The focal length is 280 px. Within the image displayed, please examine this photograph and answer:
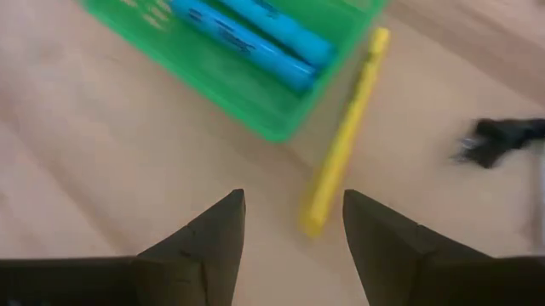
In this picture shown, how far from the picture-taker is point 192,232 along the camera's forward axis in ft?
0.224

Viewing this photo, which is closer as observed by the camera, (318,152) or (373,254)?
(373,254)

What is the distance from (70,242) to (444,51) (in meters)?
0.306

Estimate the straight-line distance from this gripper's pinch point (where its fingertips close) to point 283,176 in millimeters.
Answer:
76

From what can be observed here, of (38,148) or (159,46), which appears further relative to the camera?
(38,148)

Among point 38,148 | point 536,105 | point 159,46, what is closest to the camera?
point 536,105

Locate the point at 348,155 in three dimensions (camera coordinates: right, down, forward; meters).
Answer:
(0.051, 0.001, 0.176)

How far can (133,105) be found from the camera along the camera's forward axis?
21.8 cm

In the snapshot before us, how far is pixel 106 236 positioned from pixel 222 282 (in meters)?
0.186

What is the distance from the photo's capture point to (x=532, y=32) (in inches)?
6.27

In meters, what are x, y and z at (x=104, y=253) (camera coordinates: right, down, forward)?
(-0.128, 0.077, 0.211)

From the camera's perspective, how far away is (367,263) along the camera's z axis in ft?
0.274

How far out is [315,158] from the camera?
181 mm

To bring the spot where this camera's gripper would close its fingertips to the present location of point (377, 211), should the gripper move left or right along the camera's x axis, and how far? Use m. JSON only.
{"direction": "right", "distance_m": 0.022}

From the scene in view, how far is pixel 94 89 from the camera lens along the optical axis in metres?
0.228

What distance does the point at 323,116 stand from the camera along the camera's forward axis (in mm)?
183

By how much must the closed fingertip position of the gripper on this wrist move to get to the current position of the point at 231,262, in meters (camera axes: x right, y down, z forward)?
(-0.022, 0.012, -0.031)

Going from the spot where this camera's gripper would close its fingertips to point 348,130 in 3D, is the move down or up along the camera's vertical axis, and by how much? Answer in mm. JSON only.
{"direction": "up", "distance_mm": 34}

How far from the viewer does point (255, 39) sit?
176mm

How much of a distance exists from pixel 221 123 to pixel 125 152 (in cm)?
8.3

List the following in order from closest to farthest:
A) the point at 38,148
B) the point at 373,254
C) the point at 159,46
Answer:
the point at 373,254, the point at 159,46, the point at 38,148

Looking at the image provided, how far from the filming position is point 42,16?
0.249m

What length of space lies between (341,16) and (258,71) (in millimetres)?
66

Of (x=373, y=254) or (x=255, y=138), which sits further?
(x=255, y=138)

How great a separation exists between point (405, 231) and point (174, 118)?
0.181 meters

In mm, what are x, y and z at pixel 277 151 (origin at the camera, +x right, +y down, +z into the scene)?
(5, -2, 188)

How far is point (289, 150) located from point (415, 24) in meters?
0.115
